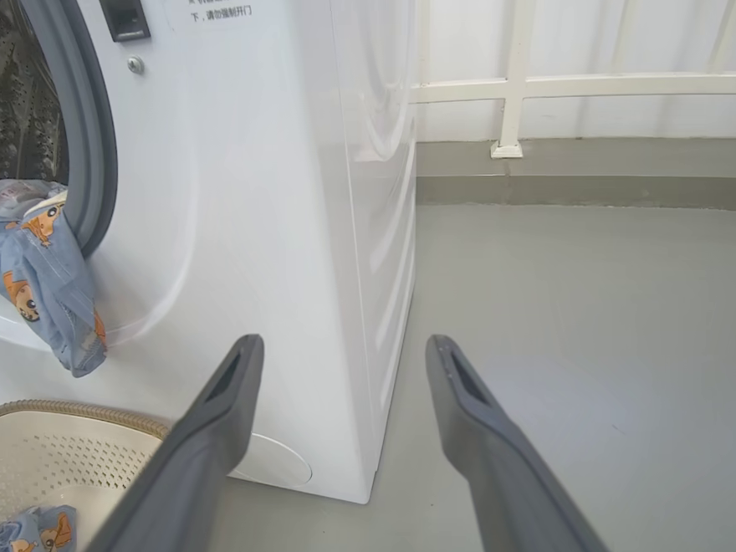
delta depth the white railing located at <632, 84> vs pixel <592, 358>?
1: 547 millimeters 2: 1179 millimeters 3: 2542 millimeters 4: 254 millimeters

4: 254 millimeters

From where this photo was taken, how far away is pixel <75, 210>?
1: 142 millimeters 2: 257 millimeters 3: 79 millimeters 4: 465 millimeters

2: 257 millimeters

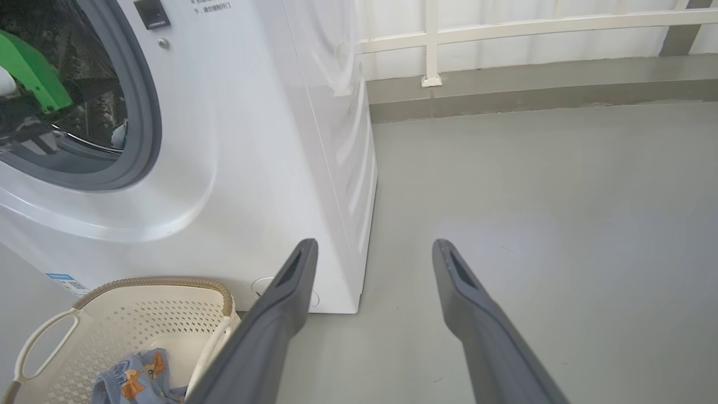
delta depth pixel <424, 202> vs pixel <614, 338>?
1: 189 millimeters 2: 134 millimeters 3: 267 millimeters 4: 95 millimeters

3: 267 millimeters

From where this photo was taken, how far away is the washing machine located at <254, 137>?
1: 506 millimeters 2: 252 millimeters

2: 252 millimeters

